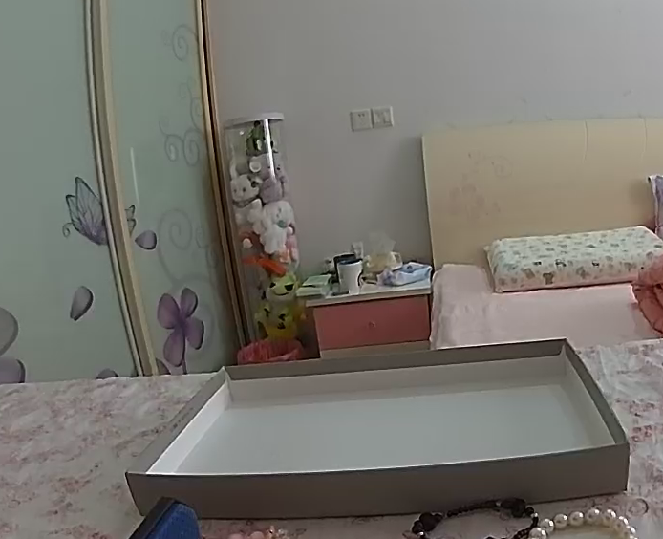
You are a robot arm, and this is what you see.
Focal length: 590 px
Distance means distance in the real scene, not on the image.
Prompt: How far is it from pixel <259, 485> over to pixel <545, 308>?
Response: Best guess: 1.51 m.

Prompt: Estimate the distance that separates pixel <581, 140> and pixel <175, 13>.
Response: About 1.74 m apart.

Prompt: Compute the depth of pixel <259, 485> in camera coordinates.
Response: The camera is 0.35 m from pixel <259, 485>.

